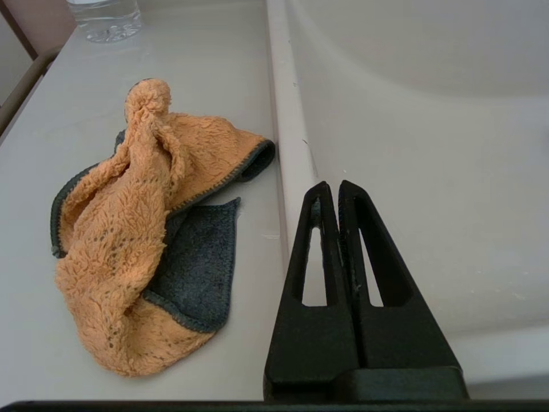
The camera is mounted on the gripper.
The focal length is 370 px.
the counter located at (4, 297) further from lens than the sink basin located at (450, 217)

no

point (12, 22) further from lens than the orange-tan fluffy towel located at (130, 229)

yes

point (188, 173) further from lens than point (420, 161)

no

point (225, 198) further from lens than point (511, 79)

no

